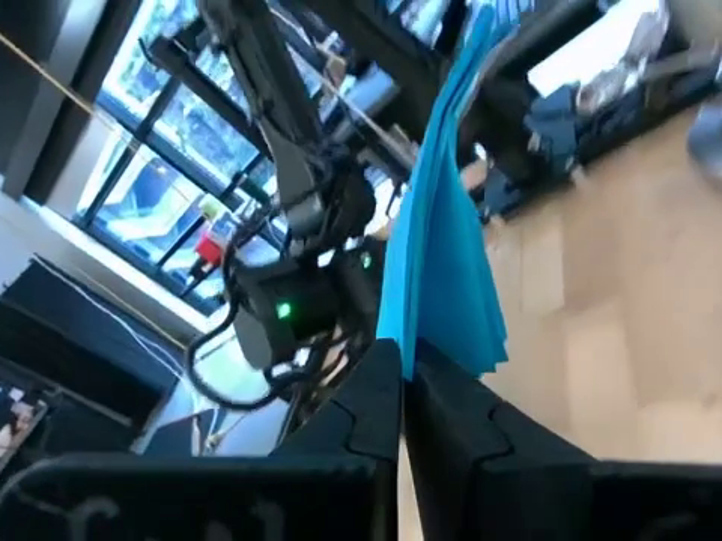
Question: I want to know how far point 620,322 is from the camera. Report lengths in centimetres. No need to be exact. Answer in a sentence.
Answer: From where the picture was taken, point 620,322 is about 38 cm away.

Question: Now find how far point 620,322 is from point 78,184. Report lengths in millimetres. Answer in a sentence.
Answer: The distance from point 78,184 to point 620,322 is 4332 mm.

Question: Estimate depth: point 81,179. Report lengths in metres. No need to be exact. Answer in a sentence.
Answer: Point 81,179 lies at roughly 3.83 m from the camera.

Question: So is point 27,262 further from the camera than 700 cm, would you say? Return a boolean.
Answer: False

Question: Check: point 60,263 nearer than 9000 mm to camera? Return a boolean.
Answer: True

